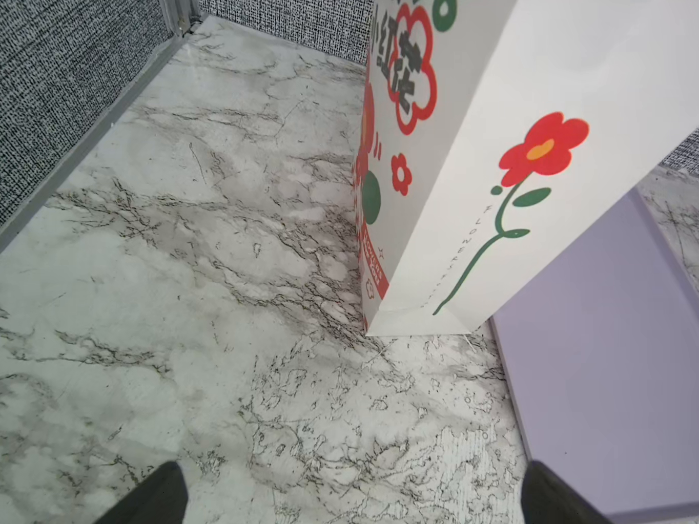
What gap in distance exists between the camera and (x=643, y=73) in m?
0.138

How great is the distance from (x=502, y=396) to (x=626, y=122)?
0.241 meters

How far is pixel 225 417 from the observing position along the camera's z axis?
0.898 feet

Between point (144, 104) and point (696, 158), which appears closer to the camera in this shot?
point (144, 104)

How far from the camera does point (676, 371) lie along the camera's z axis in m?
0.356

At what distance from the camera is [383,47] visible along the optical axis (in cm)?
19.3

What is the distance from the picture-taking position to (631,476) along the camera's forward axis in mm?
297

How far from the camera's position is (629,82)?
5.52 inches

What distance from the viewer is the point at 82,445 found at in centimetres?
25.1

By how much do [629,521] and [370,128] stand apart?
365 millimetres

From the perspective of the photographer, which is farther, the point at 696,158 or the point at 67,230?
the point at 696,158

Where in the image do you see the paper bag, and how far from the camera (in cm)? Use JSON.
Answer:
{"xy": [561, 103], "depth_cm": 14.5}

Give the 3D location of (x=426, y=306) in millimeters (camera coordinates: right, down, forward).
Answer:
(64, 35, 285)

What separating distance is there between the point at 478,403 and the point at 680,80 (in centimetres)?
25.6

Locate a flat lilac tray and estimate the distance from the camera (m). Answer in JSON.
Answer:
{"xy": [615, 395], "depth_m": 0.333}

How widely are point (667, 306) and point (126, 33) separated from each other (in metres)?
0.763

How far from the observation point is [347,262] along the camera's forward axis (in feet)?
1.193

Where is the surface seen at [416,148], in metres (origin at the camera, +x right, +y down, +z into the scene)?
(0.033, -0.051, 0.173)

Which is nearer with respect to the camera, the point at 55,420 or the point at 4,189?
the point at 55,420
